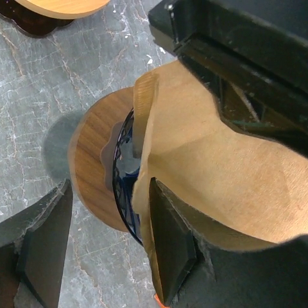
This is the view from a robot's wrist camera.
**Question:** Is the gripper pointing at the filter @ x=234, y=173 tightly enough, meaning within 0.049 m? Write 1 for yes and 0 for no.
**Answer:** 0

